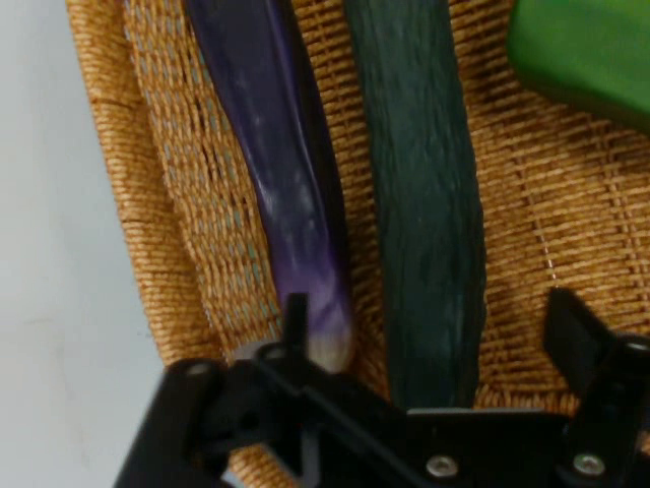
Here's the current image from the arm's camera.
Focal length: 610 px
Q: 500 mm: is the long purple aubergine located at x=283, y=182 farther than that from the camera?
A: nope
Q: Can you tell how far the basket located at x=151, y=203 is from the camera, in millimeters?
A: 233 mm
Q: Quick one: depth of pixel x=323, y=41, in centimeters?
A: 26.5 cm
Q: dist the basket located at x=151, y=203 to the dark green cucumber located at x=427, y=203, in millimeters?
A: 105 mm
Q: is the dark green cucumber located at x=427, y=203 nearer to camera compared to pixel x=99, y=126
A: yep
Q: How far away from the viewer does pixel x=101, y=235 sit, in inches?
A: 13.5 in
